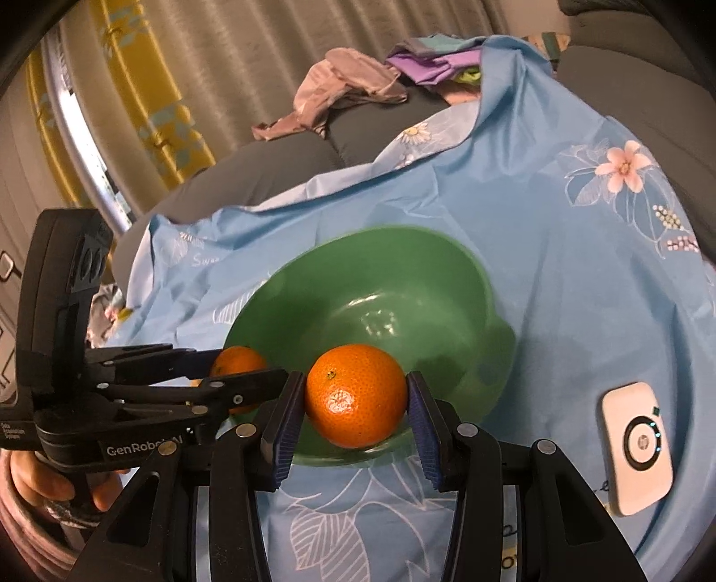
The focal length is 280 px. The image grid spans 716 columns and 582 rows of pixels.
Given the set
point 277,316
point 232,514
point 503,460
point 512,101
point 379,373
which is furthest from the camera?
point 512,101

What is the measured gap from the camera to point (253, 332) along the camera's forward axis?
0.776 ft

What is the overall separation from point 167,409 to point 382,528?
146 mm

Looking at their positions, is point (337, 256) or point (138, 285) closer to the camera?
point (337, 256)

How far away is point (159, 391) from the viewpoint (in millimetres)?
95

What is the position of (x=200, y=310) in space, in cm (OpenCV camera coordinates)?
(-26.6, 0.6, 41.4)

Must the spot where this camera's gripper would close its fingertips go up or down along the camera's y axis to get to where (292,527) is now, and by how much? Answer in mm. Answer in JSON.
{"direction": "down", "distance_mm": 124}

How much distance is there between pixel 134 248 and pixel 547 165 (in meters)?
0.99

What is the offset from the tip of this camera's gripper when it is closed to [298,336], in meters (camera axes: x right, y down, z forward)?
(-0.059, -0.007, 0.139)

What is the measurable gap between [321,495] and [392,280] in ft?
0.65

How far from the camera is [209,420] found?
9.0 cm

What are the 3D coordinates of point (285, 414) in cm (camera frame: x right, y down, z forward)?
(-2.3, 3.5, 8.3)

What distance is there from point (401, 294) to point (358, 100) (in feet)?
1.60

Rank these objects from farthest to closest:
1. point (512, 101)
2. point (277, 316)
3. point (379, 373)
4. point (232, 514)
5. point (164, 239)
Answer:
1. point (164, 239)
2. point (512, 101)
3. point (277, 316)
4. point (379, 373)
5. point (232, 514)

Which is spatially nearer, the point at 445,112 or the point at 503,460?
the point at 503,460

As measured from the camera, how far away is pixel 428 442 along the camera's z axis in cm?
7.6

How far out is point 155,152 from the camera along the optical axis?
729 millimetres

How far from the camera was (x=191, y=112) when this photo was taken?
0.71 m

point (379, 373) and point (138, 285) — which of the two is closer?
point (379, 373)

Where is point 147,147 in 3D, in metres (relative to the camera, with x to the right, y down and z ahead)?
(-0.828, -0.630, 0.713)

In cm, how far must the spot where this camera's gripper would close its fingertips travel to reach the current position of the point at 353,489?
9.7

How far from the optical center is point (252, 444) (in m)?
0.07

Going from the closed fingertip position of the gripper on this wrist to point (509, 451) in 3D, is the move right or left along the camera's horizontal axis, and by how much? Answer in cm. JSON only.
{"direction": "right", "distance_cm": 4.4}

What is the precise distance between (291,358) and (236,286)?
0.24m

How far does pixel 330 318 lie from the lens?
11.02 inches

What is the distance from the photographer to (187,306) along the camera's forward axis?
0.42 meters

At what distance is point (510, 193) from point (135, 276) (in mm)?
889
